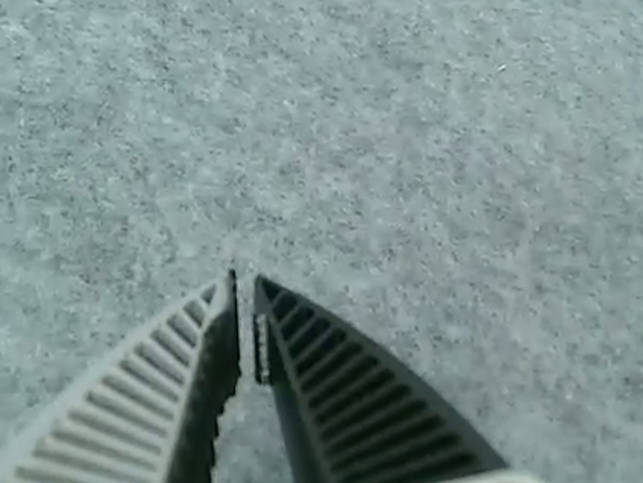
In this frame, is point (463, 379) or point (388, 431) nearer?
point (388, 431)

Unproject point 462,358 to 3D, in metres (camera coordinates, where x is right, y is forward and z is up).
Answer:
(0.042, 0.211, -0.035)

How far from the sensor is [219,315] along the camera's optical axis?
0.119 m

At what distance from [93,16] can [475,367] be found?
0.155m

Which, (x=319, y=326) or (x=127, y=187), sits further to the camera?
(x=127, y=187)

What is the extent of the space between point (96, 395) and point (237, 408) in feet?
0.261

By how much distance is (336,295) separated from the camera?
8.01 inches

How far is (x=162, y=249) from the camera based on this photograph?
192mm

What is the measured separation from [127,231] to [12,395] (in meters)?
0.049

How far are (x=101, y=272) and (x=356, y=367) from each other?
0.103 metres

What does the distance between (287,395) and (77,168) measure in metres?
0.114

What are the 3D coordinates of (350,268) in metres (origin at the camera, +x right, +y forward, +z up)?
(0.009, 0.208, -0.008)

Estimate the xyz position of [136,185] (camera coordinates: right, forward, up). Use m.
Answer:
(-0.052, 0.194, 0.016)

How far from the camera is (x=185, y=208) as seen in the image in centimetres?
19.7

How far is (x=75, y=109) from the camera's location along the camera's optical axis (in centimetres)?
19.5

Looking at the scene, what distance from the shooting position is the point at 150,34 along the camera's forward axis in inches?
8.20

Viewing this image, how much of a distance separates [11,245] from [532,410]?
0.155 metres

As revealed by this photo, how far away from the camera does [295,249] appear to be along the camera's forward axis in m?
0.204

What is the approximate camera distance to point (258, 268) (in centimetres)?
19.8

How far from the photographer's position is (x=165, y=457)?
89mm

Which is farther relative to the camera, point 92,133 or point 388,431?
point 92,133
